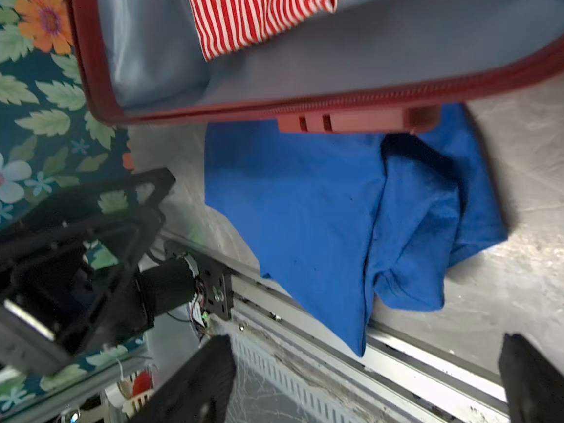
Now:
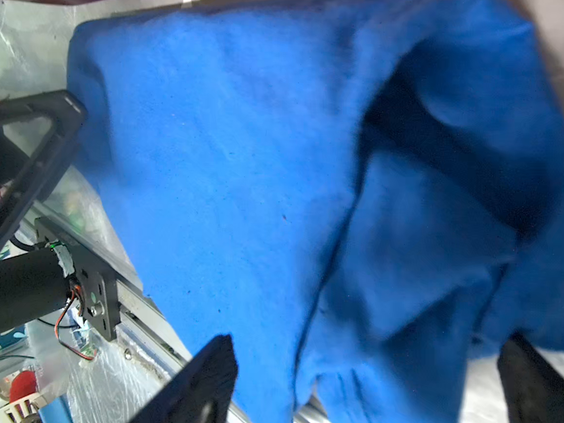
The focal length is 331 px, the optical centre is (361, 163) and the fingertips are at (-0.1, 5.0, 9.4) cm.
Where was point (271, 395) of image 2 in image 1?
[350, 302]
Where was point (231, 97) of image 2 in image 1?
[318, 144]
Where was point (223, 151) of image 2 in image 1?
[314, 170]
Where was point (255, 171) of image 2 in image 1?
[333, 177]
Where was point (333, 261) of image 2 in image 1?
[378, 213]
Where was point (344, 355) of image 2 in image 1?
[387, 258]
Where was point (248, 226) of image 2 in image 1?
[336, 210]
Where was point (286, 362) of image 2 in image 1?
[358, 276]
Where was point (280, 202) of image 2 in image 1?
[348, 191]
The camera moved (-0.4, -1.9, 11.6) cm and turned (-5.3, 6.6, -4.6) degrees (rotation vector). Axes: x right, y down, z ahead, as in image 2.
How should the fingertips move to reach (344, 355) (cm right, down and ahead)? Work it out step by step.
Same point in image 1: (387, 258)
Lens distortion: small
Without the rotation = (387, 258) rotated by (5.3, -6.6, 4.6) degrees = (342, 226)
Parallax in y = 226 - 355 = -129 px
Pixels from centre = 226 - 163 = 63 px
Depth = (focal length × move down - pixels from centre × move ahead) / parallax = (331 × (-1.9) - 63 × 11.6) / (-129) = (-628.9 - 730.8) / (-129) = -1359.7 / (-129) = 10.5 cm
Right of the camera ≈ -0.6 cm
Down from the camera ≈ 5.7 cm
From the fingertips = (right, down, depth) - fingertips = (-0.6, 5.7, 10.5) - (-0.1, 5.0, 9.4) = (-0.5, 0.7, 1.1) cm
Is that point where the fingertips would close? maybe
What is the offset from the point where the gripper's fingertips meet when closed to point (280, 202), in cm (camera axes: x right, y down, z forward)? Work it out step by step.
Same point in image 1: (348, 191)
Lens distortion: small
Without the rotation = (348, 191) rotated by (5.3, -6.6, 4.6) degrees = (309, 158)
Parallax in y = 158 - 202 = -44 px
Pixels from centre = 158 - 163 = -5 px
Depth = (focal length × move down - pixels from centre × move ahead) / parallax = (331 × (-1.9) - (-5) × 11.6) / (-44) = (-628.9 - (-58)) / (-44) = -570.9 / (-44) = 13.0 cm
Right of the camera = (x - centre x) × depth / focal length = (280 - 361) × 13.0 / 331 = -3.2 cm
Down from the camera = (y - centre y) × depth / focal length = (202 - 163) × 13.0 / 331 = 1.5 cm
From the fingertips = (right, down, depth) - fingertips = (-3.2, 1.5, 13.0) - (-0.1, 5.0, 9.4) = (-3.1, -3.5, 3.6) cm
Is that point where the fingertips would close? no
